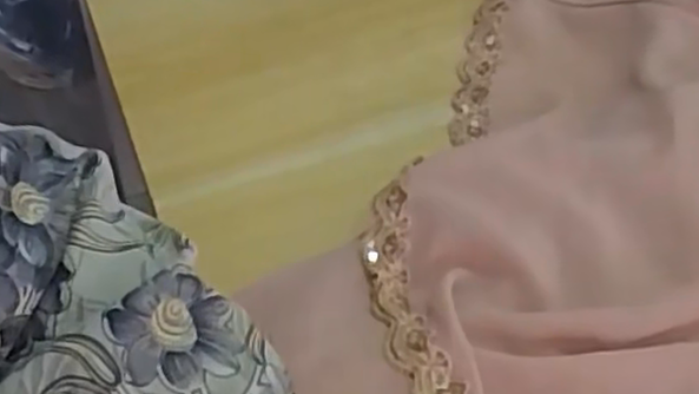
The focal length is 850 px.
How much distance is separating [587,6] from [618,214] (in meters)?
0.171

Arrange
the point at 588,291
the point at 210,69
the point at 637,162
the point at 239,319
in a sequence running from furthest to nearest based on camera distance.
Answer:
the point at 210,69, the point at 637,162, the point at 588,291, the point at 239,319

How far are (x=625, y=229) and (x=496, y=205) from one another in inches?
2.19

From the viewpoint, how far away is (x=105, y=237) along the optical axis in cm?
31.6

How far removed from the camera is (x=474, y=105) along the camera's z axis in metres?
0.482

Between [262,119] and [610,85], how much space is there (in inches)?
7.59

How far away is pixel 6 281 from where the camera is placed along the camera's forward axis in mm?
279

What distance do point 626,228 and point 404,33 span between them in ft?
0.625

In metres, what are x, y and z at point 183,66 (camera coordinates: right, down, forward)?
(-0.102, -0.080, 0.513)

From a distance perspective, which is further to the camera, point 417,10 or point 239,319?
point 417,10

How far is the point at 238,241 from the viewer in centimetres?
43.3

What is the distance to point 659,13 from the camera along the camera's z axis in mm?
508

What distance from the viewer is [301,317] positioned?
0.377 meters

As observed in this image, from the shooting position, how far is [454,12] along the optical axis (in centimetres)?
53.2

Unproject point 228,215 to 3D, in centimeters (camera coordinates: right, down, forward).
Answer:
(-6.3, 0.9, 43.9)

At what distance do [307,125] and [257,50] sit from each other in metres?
0.075

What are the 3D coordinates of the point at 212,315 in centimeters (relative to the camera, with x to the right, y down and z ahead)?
(-5.0, 4.3, 31.5)

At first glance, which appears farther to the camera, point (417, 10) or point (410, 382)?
point (417, 10)

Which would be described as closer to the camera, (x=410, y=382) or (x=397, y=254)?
(x=410, y=382)

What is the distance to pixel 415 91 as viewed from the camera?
0.496 meters

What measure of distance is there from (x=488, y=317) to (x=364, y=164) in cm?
12.1

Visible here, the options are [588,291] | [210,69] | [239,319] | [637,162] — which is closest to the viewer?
[239,319]

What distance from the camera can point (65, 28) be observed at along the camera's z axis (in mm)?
1385
